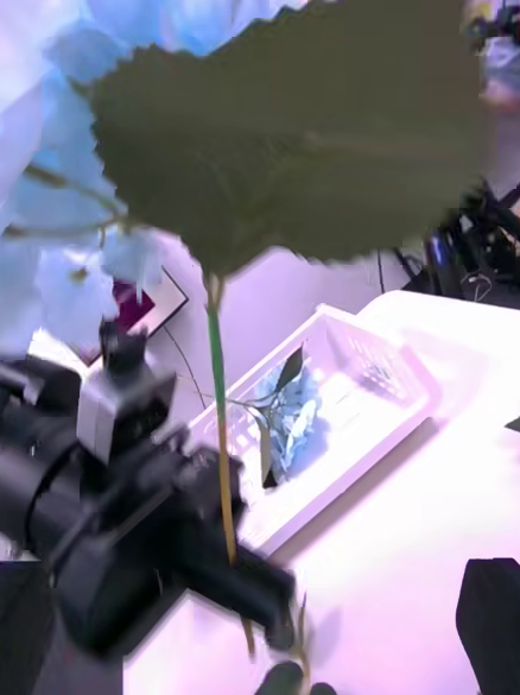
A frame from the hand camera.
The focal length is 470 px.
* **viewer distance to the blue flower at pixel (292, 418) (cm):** 72.5
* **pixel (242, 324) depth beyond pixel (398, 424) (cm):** 169.9
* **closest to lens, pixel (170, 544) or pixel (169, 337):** pixel (170, 544)
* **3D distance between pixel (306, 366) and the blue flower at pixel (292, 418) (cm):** 11.5
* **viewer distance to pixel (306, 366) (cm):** 80.5
